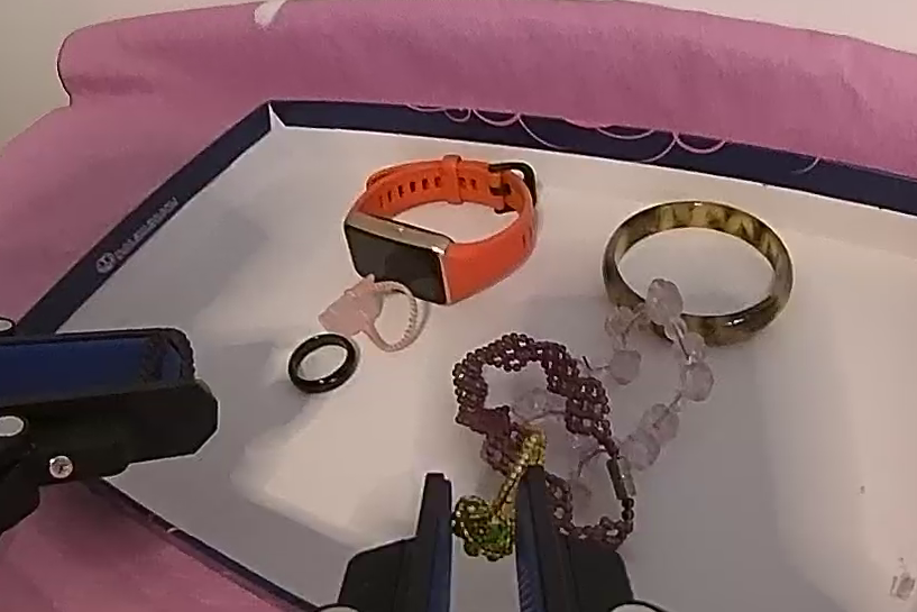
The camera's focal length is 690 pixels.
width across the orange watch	63 mm
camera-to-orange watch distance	214 mm
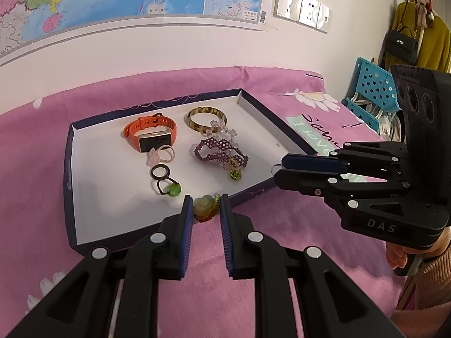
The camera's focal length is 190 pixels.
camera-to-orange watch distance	230 mm
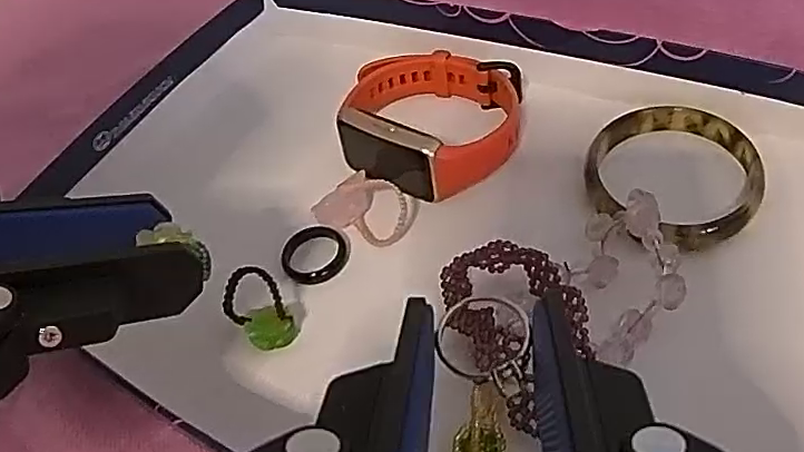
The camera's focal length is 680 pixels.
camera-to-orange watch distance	223 mm
